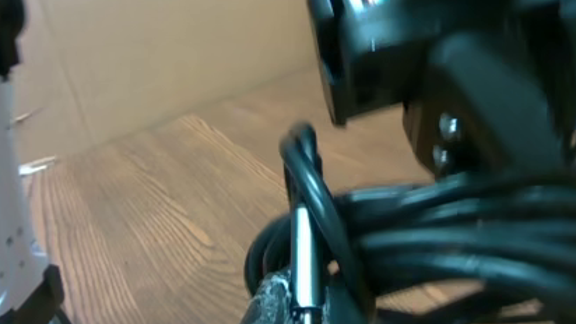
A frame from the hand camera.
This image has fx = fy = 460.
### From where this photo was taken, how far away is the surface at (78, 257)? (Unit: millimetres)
682

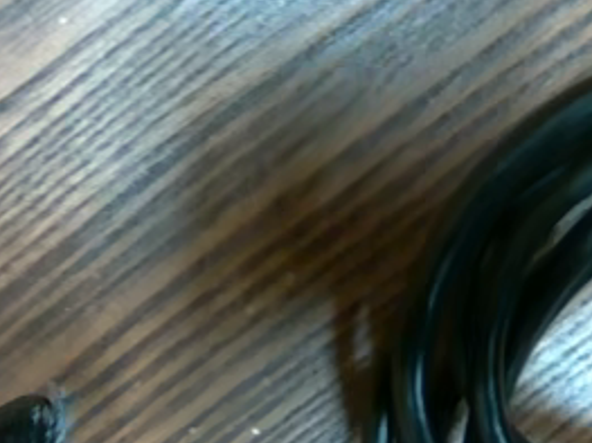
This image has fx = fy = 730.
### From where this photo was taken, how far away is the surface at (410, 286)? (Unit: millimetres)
105

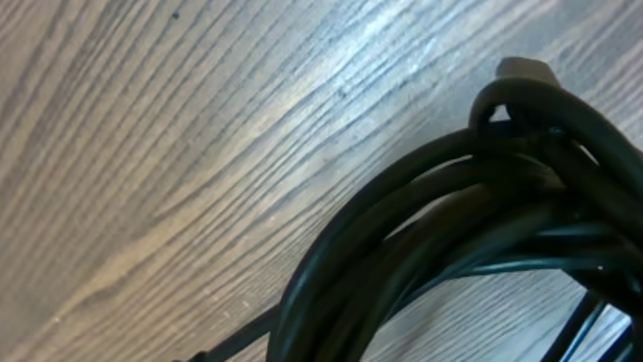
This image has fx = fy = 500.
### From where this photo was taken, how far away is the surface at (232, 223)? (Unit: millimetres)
256

